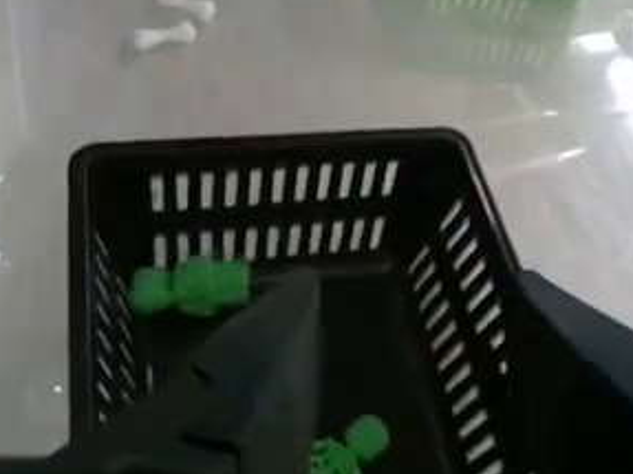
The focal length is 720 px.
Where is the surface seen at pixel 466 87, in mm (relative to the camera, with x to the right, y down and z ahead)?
(66, -65, 306)

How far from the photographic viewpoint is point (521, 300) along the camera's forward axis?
9.6cm

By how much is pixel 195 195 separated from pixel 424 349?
8.5cm

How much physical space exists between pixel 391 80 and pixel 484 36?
0.201 ft

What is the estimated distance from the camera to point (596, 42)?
0.34m

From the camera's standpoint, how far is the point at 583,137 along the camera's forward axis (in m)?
0.30

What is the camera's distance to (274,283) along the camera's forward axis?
23.2cm

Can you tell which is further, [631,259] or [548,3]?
[548,3]

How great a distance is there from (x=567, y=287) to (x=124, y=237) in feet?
0.50

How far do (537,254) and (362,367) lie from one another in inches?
3.31

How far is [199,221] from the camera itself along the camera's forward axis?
0.698ft

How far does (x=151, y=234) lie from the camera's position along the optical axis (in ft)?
0.69

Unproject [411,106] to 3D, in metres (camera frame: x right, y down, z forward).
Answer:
(0.040, -0.054, 0.294)

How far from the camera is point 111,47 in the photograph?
0.28m

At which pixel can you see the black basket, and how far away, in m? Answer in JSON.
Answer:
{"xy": [298, 239], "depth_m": 0.229}

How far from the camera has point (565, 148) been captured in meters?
0.29

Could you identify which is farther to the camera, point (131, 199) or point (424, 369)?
point (424, 369)
